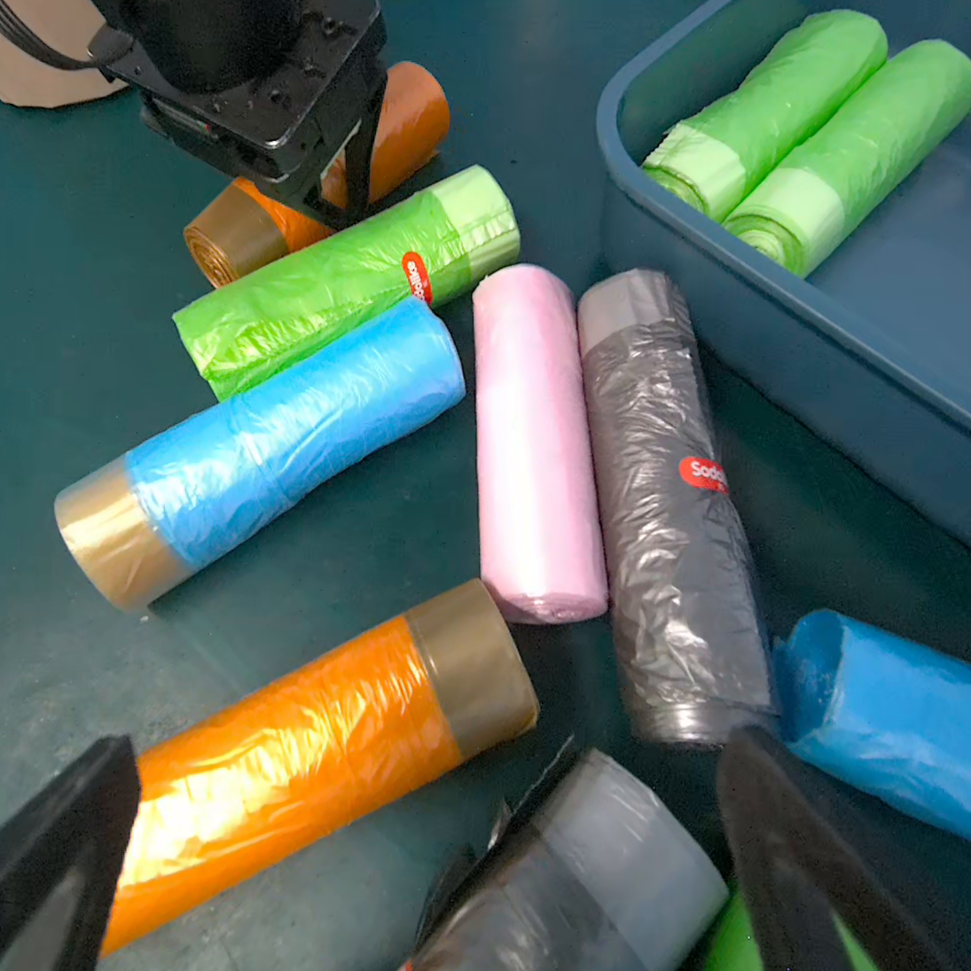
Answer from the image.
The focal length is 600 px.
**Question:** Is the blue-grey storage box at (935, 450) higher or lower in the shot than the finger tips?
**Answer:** higher

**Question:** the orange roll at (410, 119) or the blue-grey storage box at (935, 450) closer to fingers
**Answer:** blue-grey storage box

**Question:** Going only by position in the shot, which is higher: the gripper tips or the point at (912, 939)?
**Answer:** the gripper tips

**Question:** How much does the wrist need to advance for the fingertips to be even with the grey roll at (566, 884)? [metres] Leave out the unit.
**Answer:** 0.027

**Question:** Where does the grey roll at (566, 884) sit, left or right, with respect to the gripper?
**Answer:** right

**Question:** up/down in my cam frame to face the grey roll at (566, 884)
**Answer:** down

